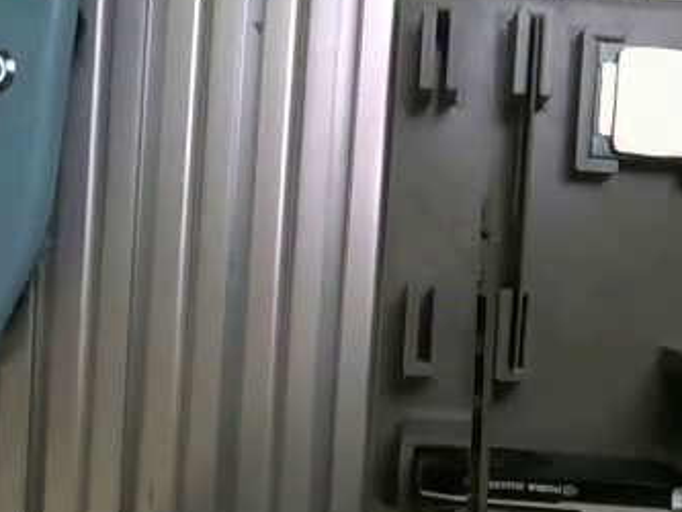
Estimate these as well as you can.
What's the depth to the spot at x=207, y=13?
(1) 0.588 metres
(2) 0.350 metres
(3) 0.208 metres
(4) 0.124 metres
(2)

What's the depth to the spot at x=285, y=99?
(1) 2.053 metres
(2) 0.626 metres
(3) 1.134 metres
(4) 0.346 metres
(4)

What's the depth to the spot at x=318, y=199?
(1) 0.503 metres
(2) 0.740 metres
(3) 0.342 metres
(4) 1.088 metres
(3)

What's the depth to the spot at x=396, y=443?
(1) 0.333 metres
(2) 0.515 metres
(1)

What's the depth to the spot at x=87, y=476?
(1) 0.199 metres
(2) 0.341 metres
(2)

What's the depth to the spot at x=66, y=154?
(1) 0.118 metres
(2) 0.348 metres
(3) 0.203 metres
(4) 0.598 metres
(2)

